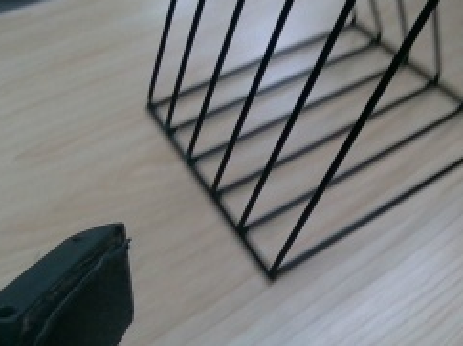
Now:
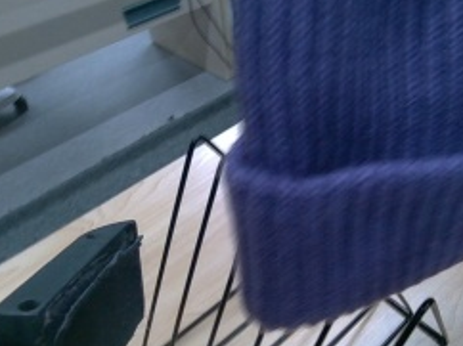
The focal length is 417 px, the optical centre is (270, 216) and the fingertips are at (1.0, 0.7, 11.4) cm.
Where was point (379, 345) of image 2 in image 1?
[428, 123]
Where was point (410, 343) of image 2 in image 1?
out of view
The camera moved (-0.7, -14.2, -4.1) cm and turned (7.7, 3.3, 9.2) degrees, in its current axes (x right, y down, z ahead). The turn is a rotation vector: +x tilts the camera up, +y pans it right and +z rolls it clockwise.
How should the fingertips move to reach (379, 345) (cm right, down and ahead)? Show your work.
Match in image 1: (428, 123)
Lens distortion: small
Corrected for the turn = (428, 123) rotated by (-7.7, -3.3, -9.2) degrees = (386, 160)
Shift in y = 160 - 345 = -185 px
Pixels from centre = 160 - 216 = -56 px
Depth = (focal length * move down - pixels from centre * move ahead) / shift = (417 * (-14.2) - (-56) * (-4.1)) / (-185) = (-5921.4 - 229.6) / (-185) = -6151 / (-185) = 33.2 cm
Right of the camera = (x - centre x) * depth / focal length = (379 - 270) * 33.2 / 417 = 8.7 cm
Down from the camera = (y - centre y) * depth / focal length = (345 - 216) * 33.2 / 417 = 10.3 cm
From the fingertips = (right, down, depth) - fingertips = (8.7, 10.3, 33.2) - (1.0, 0.7, 11.4) = (7.7, 9.6, 21.8) cm
Between the fingers? no
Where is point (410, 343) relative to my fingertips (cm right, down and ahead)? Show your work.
Match in image 1: out of view, so can't triangulate
Depth ≈ 33.5 cm
Right of the camera = (x - centre x) * depth / focal length = (410 - 270) * 33.5 / 417 = 11.2 cm
Down from the camera = (y - centre y) * depth / focal length = (343 - 216) * 33.5 / 417 = 10.2 cm
From the fingertips = (right, down, depth) - fingertips = (11.2, 10.2, 33.5) - (1.0, 0.7, 11.4) = (10.2, 9.5, 22.1) cm
Between the fingers? no
